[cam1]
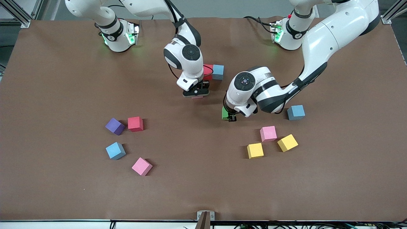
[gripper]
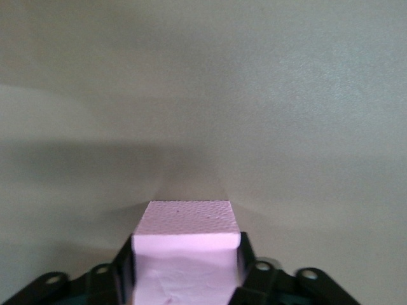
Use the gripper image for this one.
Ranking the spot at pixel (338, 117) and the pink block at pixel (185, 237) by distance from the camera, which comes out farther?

The spot at pixel (338, 117)

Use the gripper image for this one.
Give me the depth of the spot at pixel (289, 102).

18cm

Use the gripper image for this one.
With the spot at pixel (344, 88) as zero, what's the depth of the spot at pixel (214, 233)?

-4cm

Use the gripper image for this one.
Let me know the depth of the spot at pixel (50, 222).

19cm

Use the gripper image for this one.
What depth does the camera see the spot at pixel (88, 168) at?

18cm

